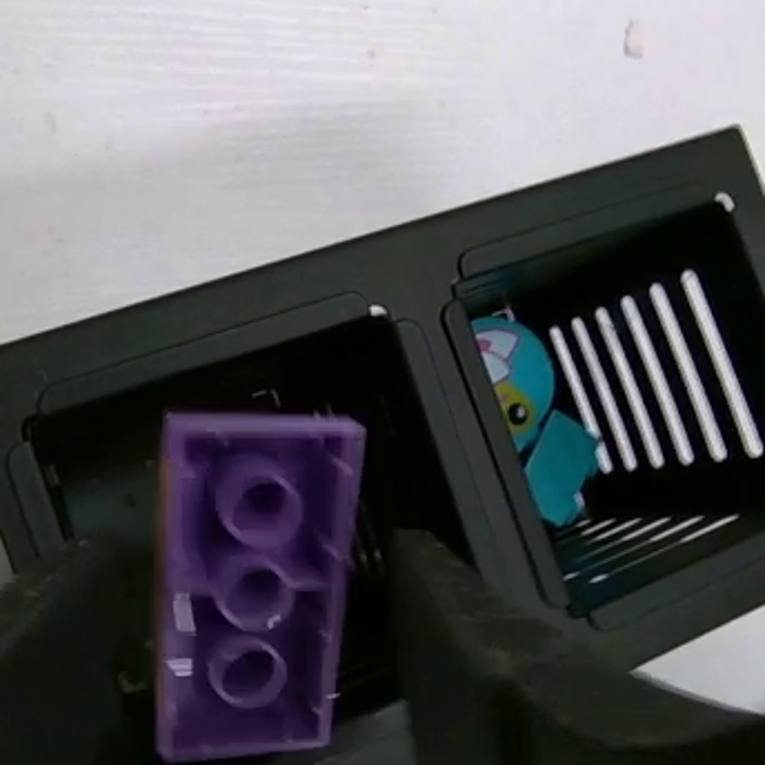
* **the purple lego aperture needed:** 1.1 inches.
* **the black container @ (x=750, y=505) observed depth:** 8.7 inches.
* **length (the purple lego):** 2.2 inches.
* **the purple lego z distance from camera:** 5.4 inches.
